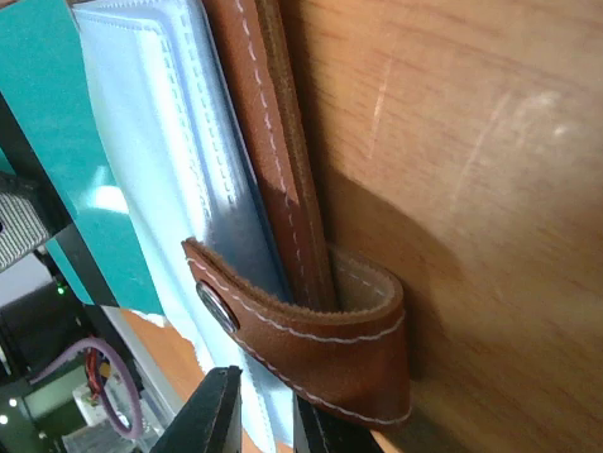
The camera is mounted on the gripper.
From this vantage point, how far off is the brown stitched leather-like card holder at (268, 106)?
around 2.4 in
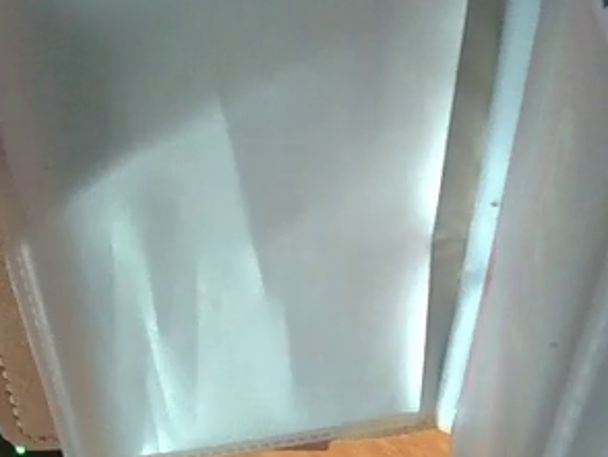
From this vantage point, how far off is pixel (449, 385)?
around 5.5 in
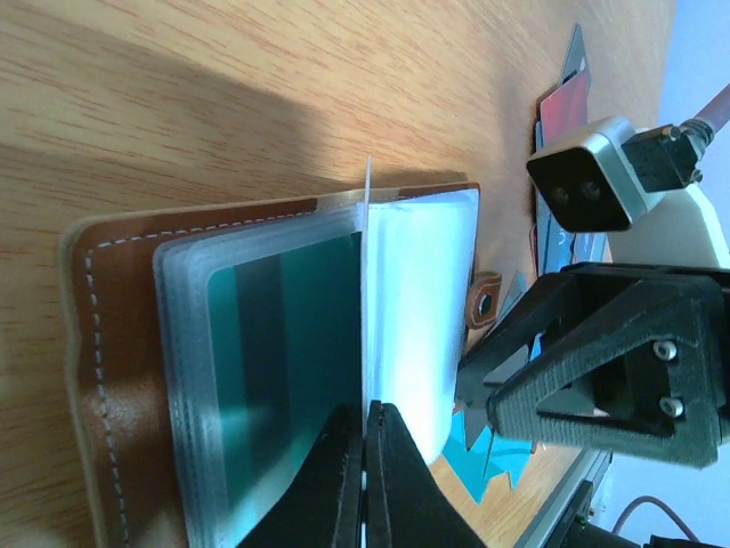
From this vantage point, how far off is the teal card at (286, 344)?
around 4.1 in
